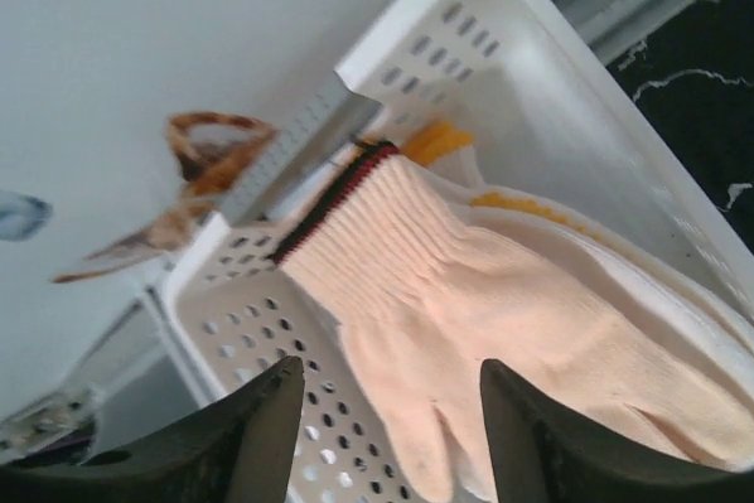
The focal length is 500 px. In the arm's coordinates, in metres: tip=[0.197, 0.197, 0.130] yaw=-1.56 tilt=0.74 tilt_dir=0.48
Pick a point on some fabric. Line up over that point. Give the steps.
Fabric: pixel (430, 295)
Where the gripper would land: (465, 309)
Error right in the image ≈ -0.016 m
Error up in the image ≈ 0.006 m
Image right, in the arm's axes = (cos(yaw), sin(yaw)) = (cos(-1.56), sin(-1.56)) = (0.011, -1.000)
Image up, in the arm's axes = (-sin(yaw), cos(yaw)) = (1.000, 0.011)
Move = error right × image right + error up × image up = -0.016 × (0.011, -1.000) + 0.006 × (1.000, 0.011) = (0.006, 0.016) m
Goal = tip + move = (0.197, 0.197) + (0.006, 0.016) = (0.203, 0.213) m
Length of the move = √(0.006² + 0.016²) = 0.017 m
Lined up before the move (within 0.02 m)? 0.017 < 0.02, so yes
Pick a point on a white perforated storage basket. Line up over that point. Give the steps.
White perforated storage basket: pixel (502, 68)
Where the gripper would land: (465, 309)
Error right in the image ≈ 0.006 m
Error up in the image ≈ 0.107 m
Image right, in the arm's axes = (cos(yaw), sin(yaw)) = (cos(-1.56), sin(-1.56)) = (0.011, -1.000)
Image up, in the arm's axes = (-sin(yaw), cos(yaw)) = (1.000, 0.011)
Move = error right × image right + error up × image up = 0.006 × (0.011, -1.000) + 0.107 × (1.000, 0.011) = (0.107, -0.005) m
Goal = tip + move = (0.197, 0.197) + (0.107, -0.005) = (0.304, 0.192) m
Length of the move = √(0.107² + (-0.005)²) = 0.107 m
Lined up before the move (within 0.02 m)? 0.107 ≥ 0.02, so no
